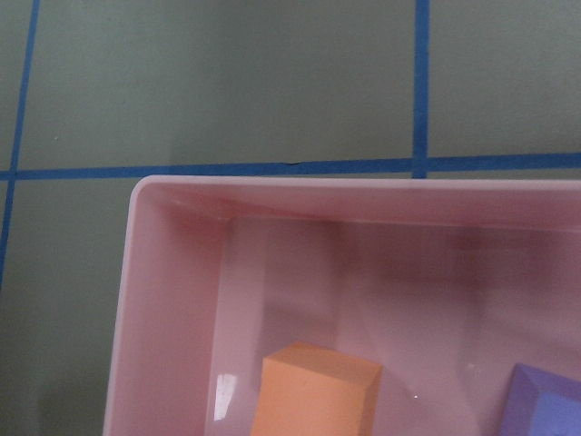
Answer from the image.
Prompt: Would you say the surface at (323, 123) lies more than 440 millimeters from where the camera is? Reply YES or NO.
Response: NO.

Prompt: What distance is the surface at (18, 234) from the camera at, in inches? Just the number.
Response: 16.6

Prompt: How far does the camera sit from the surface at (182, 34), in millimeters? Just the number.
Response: 379

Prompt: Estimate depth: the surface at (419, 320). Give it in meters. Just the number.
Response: 0.284

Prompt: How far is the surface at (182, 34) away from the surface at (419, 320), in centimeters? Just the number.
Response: 31.4

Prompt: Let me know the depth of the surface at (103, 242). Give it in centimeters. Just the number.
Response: 38.4

